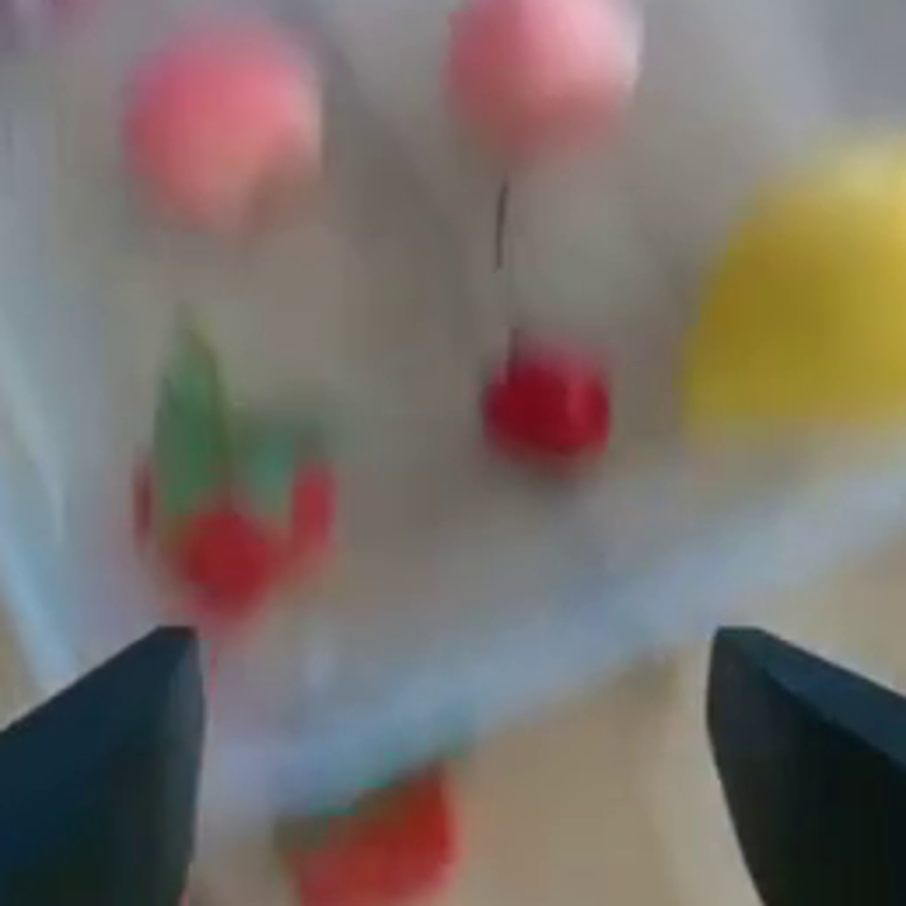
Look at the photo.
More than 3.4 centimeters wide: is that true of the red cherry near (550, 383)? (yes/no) no
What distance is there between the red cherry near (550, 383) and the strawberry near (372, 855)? approximately 8.3 centimeters
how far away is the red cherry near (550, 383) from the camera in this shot approximately 19.4 centimeters
